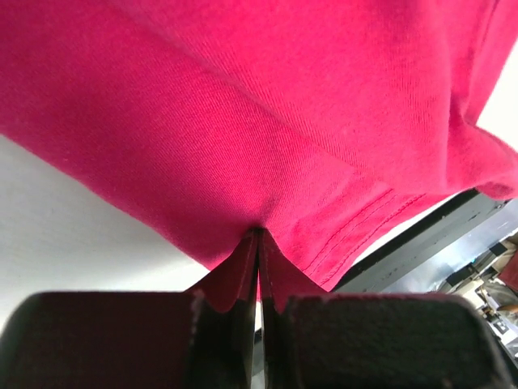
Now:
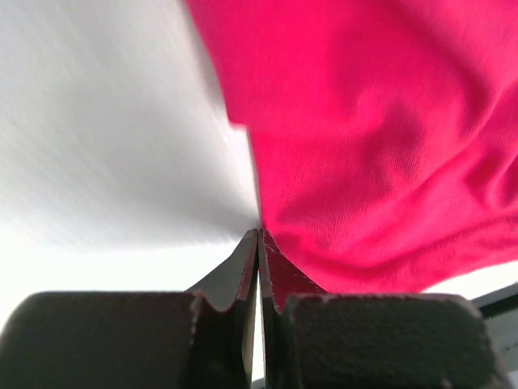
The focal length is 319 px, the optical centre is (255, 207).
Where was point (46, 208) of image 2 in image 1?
out of view
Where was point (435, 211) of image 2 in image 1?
[323, 239]
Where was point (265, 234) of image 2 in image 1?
on the gripper
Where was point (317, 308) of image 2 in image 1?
on the gripper
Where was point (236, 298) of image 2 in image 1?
on the gripper
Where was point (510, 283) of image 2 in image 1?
[384, 242]
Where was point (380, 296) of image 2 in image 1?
on the gripper
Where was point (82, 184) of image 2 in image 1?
out of view
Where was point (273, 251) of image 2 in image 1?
on the gripper
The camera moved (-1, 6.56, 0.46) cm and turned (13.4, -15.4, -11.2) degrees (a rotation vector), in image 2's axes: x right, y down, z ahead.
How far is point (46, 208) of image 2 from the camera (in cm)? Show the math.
Match in image 1: out of view, so can't triangulate
Depth by eye ~ 12.4 cm
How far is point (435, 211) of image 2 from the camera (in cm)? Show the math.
Match in image 1: (323, 239)
Lens distortion: small
With the camera's turn undone = (323, 239) rotated by (-13.4, 15.4, 11.2) degrees = (411, 350)
Disparity in y = 350 - 211 = 139 px
Pixels from centre = 350 - 207 = 143 px
Depth = (focal length * move down - pixels from centre * move ahead) / disparity = (319 * 6.56 - 143 * 0.46) / 139 = (2092.64 - 65.78) / 139 = 2026.86 / 139 = 14.6 cm
